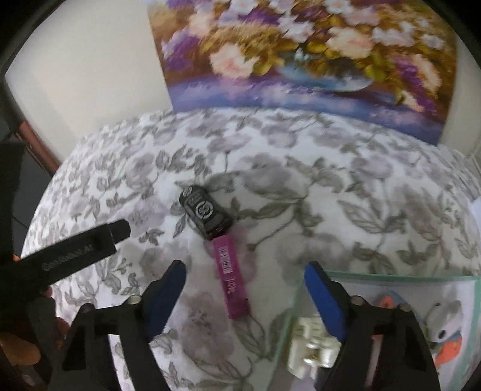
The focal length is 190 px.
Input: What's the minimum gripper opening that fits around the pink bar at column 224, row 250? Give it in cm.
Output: 1.9 centimetres.
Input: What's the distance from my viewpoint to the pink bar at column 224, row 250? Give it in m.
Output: 0.173 metres.
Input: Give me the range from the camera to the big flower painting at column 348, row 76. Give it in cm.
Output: 20.6 centimetres.
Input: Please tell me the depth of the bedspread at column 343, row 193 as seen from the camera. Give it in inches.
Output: 7.5 inches.
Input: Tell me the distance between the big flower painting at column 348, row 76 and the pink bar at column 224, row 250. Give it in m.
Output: 0.321 metres.
